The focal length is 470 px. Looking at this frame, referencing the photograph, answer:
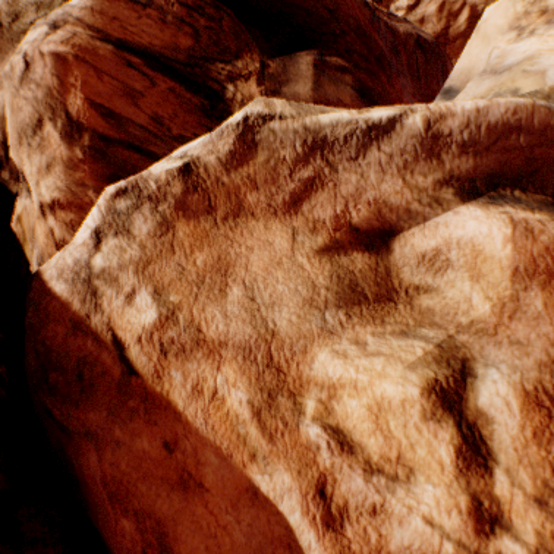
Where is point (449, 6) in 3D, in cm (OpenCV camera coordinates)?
(1170, -1845, 3210)

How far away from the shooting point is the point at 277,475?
4646 mm

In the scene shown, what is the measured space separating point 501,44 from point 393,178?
8.56ft

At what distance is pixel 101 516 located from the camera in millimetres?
4997

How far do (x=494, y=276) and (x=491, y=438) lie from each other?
1429 millimetres

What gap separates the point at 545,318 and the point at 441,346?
0.88 meters

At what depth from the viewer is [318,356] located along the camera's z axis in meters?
4.81

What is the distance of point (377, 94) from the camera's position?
10371 mm

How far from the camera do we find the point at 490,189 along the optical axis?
14.8ft

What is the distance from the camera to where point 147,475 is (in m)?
4.80

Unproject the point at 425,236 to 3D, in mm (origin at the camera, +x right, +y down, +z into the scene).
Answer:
(1462, -399, 4681)

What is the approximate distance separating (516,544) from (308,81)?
8.28m

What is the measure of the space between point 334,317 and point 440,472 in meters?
1.70

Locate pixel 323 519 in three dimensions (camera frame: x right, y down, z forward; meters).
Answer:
(0.42, 2.27, 4.45)

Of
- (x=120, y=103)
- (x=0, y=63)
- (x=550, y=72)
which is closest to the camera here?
(x=550, y=72)

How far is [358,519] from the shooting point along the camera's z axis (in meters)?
4.36

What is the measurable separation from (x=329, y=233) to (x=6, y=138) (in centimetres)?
879

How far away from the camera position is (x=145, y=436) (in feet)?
16.0

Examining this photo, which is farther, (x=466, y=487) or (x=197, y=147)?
(x=197, y=147)

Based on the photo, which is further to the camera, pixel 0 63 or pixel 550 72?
pixel 0 63

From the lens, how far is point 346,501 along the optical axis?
4.41m

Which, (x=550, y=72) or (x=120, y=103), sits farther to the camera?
(x=120, y=103)

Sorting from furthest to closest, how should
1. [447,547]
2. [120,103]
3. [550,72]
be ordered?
[120,103] > [550,72] > [447,547]
